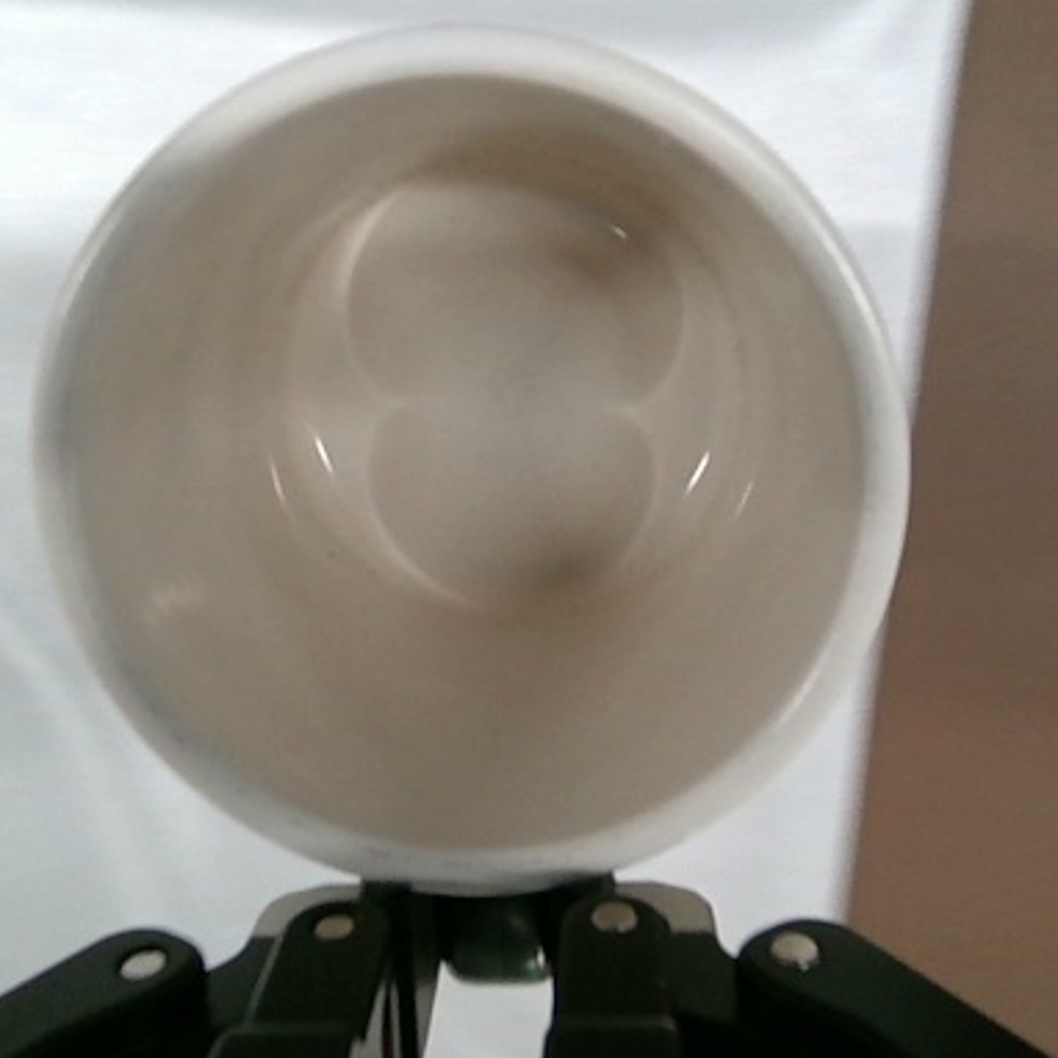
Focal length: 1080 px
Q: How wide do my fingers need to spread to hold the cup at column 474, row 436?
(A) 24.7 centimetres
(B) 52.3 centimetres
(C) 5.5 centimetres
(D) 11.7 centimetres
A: (D)
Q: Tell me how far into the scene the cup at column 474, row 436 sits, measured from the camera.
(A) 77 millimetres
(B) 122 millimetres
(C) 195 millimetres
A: (C)
